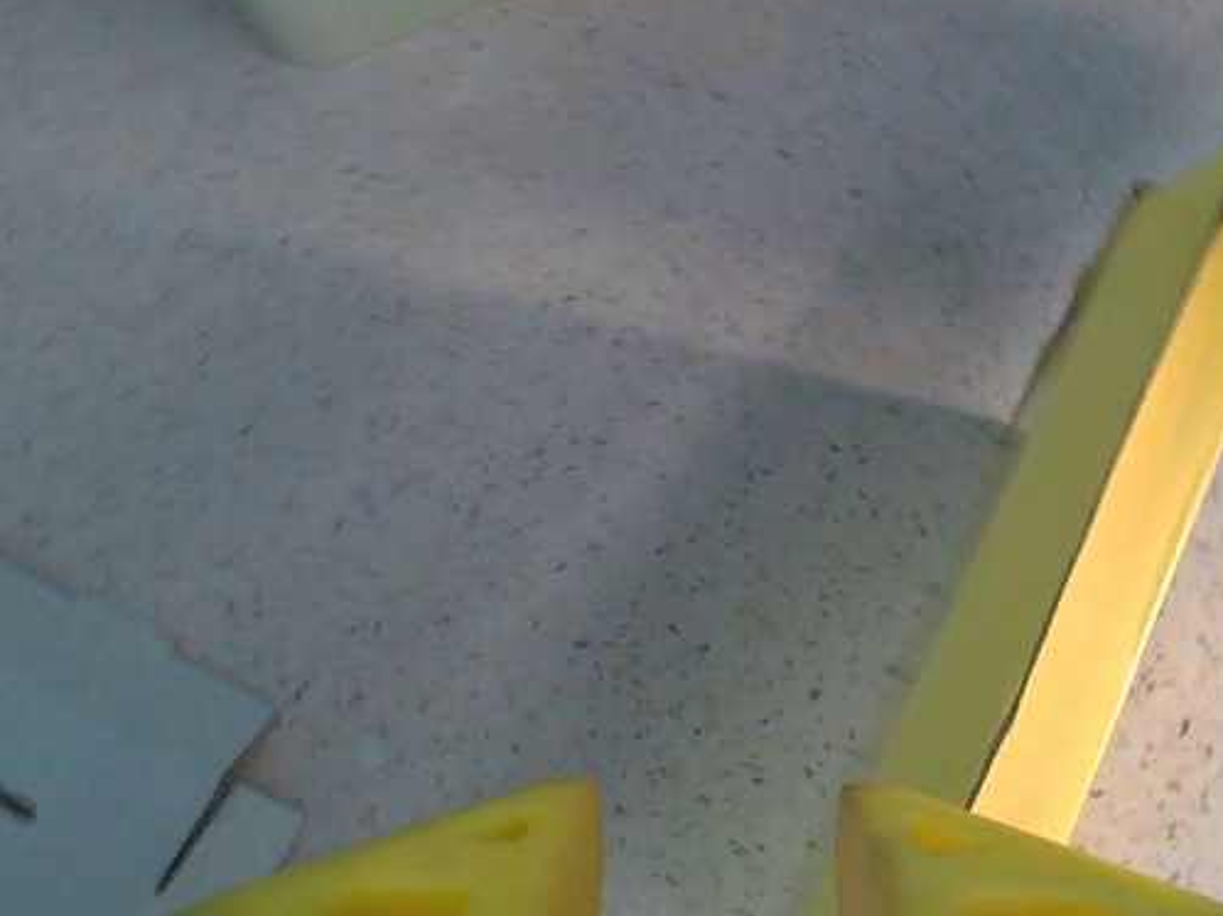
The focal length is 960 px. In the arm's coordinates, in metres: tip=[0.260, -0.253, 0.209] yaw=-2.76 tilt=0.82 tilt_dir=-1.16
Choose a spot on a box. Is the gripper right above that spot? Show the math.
Box: pixel (1123, 534)
Spot straight below the gripper: (744, 830)
Error right in the image ≈ 0.067 m
Error up in the image ≈ 0.049 m
Image right, in the arm's axes = (cos(yaw), sin(yaw)) = (cos(-2.76), sin(-2.76)) = (-0.928, -0.372)
Image up, in the arm's axes = (-sin(yaw), cos(yaw)) = (0.372, -0.928)
Move = error right × image right + error up × image up = 0.067 × (-0.928, -0.372) + 0.049 × (0.372, -0.928) = (-0.044, -0.070) m
New position = tip + move = (0.260, -0.253) + (-0.044, -0.070) = (0.216, -0.323) m
Length of the move = √((-0.044)² + (-0.070)²) = 0.083 m
Lined up (within 0.02 m)? 0.083 ≥ 0.02, so no
